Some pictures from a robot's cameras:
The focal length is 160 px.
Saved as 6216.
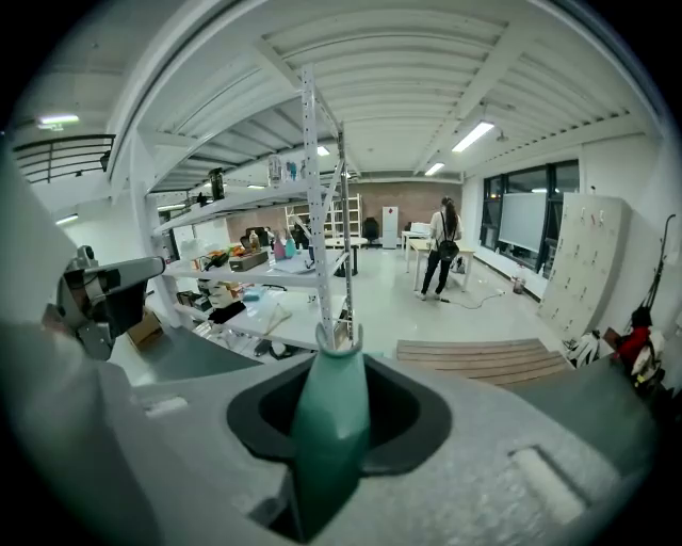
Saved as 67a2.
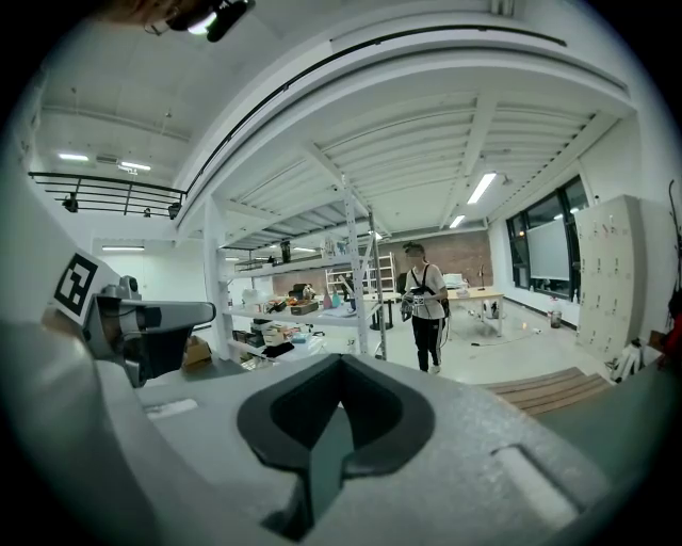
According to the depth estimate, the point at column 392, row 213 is 4.12 metres from the camera.
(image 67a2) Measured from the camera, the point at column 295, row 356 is 1.36 metres away.
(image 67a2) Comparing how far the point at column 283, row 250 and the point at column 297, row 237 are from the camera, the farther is the point at column 297, row 237.
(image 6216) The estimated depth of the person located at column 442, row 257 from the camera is 2.00 metres.
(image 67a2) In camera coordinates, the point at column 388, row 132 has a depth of 1.48 metres.
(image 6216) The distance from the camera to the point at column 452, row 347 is 1.31 metres.
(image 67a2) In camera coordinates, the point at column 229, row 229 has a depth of 3.67 metres.
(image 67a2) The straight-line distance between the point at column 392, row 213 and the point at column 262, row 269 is 3.80 metres.
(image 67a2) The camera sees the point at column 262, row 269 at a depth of 1.36 metres.
